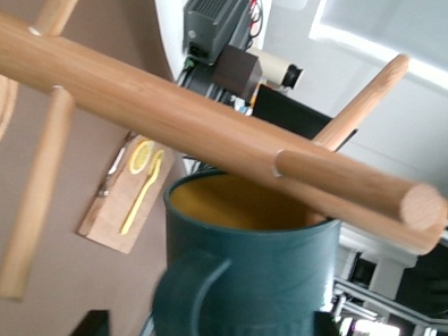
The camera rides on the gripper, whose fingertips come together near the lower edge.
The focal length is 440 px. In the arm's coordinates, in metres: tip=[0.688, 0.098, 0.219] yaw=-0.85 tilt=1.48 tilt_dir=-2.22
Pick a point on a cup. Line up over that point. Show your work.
Cup: pixel (260, 316)
Where the gripper would land: left of the image
Error right in the image ≈ 0.010 m
Error up in the image ≈ -0.004 m
Image right, in the arm's axes = (cos(yaw), sin(yaw)) = (cos(-0.85), sin(-0.85)) = (0.660, -0.751)
Image up, in the arm's axes = (-sin(yaw), cos(yaw)) = (0.751, 0.660)
Move = error right × image right + error up × image up = 0.010 × (0.660, -0.751) + (-0.004) × (0.751, 0.660) = (0.004, -0.010) m
Goal = tip + move = (0.688, 0.098) + (0.004, -0.010) = (0.692, 0.088) m
Length of the move = √(0.004² + (-0.010)²) = 0.011 m
Lined up before moving (within 0.02 m)? 0.011 < 0.02, so yes
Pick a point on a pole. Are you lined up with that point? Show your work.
Pole: pixel (101, 83)
Where the gripper would land: left of the image
Error right in the image ≈ 0.067 m
Error up in the image ≈ 0.011 m
Image right, in the arm's axes = (cos(yaw), sin(yaw)) = (cos(-0.85), sin(-0.85)) = (0.660, -0.751)
Image up, in the arm's axes = (-sin(yaw), cos(yaw)) = (0.751, 0.660)
Move = error right × image right + error up × image up = 0.067 × (0.660, -0.751) + 0.011 × (0.751, 0.660) = (0.052, -0.043) m
Goal = tip + move = (0.688, 0.098) + (0.052, -0.043) = (0.740, 0.055) m
Length of the move = √(0.052² + (-0.043)²) = 0.067 m
Lined up (within 0.02 m)? 0.067 ≥ 0.02, so no
